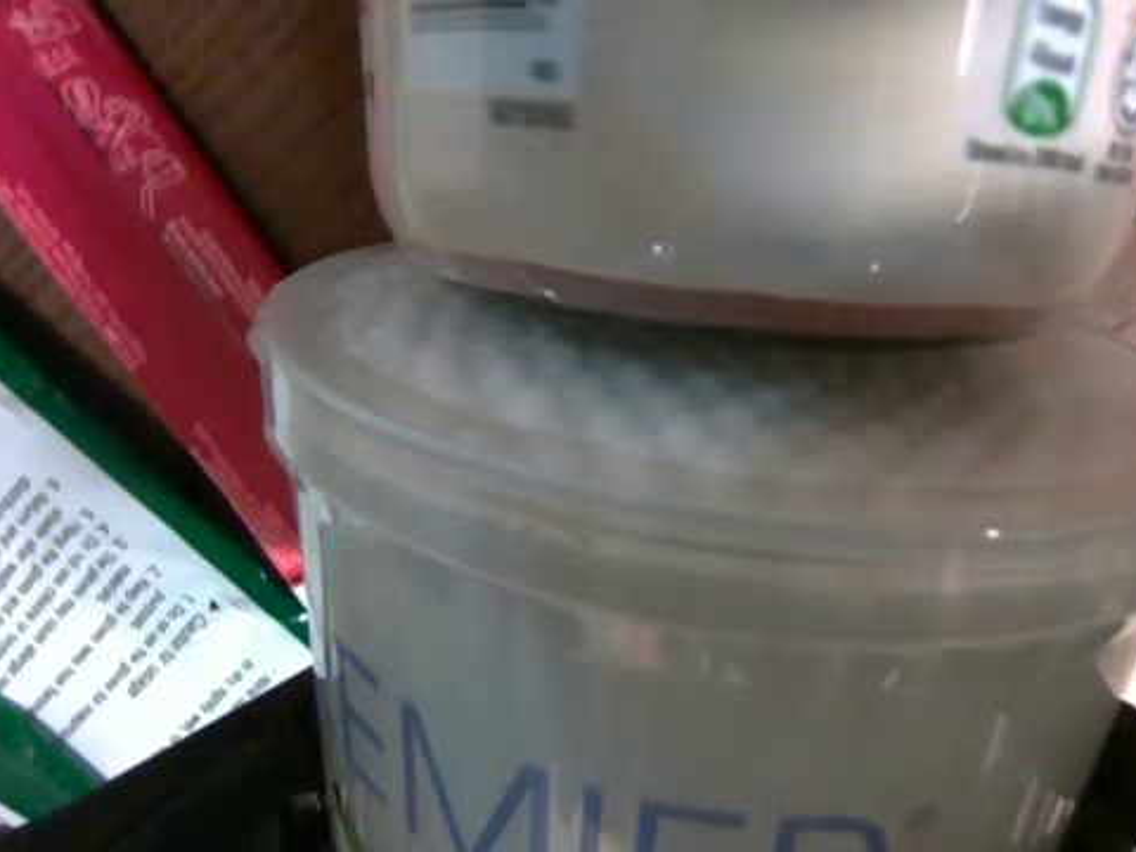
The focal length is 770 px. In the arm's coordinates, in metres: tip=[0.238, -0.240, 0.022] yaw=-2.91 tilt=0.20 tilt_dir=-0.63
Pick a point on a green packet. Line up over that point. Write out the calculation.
Green packet: at (105, 611)
Where the gripper would land: (699, 593)
Error right in the image ≈ -0.102 m
Error up in the image ≈ -0.010 m
Image right, in the arm's axes = (cos(yaw), sin(yaw)) = (cos(-2.91), sin(-2.91)) = (-0.973, -0.230)
Image up, in the arm's axes = (-sin(yaw), cos(yaw)) = (0.230, -0.973)
Move = error right × image right + error up × image up = -0.102 × (-0.973, -0.230) + (-0.010) × (0.230, -0.973) = (0.097, 0.033) m
New position = tip + move = (0.238, -0.240) + (0.097, 0.033) = (0.335, -0.207) m
Length of the move = √(0.097² + 0.033²) = 0.102 m
Lined up to begin with (within 0.02 m)? 0.102 ≥ 0.02, so no
